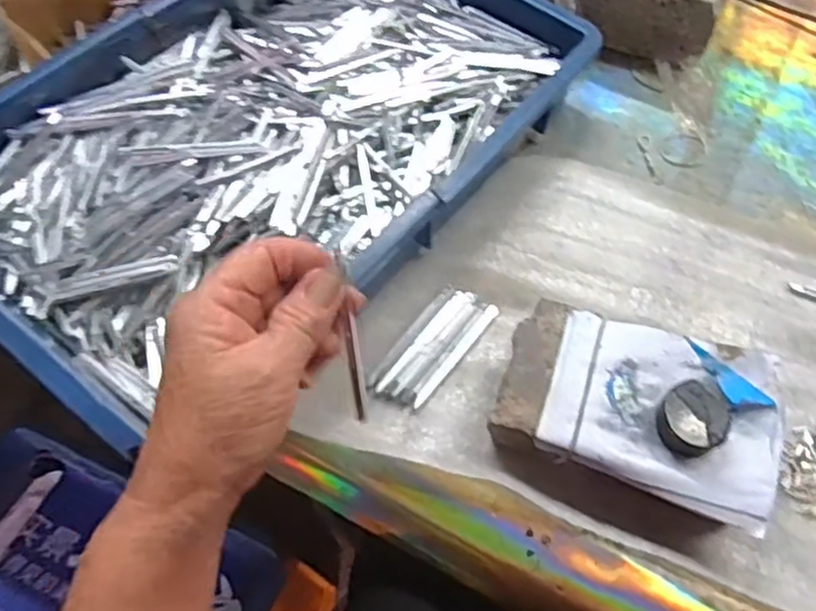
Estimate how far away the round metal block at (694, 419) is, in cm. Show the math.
Opposite edges: (694, 378), (694, 458)
Actual span ≈ 4.7 cm
Span in the image = 458 − 378 = 80 px
Focal length ≈ 680 px
Distance from the camera = focal length × actual span ÷ span in the image = 680 × 4.7 ÷ 80 = 40.0 cm
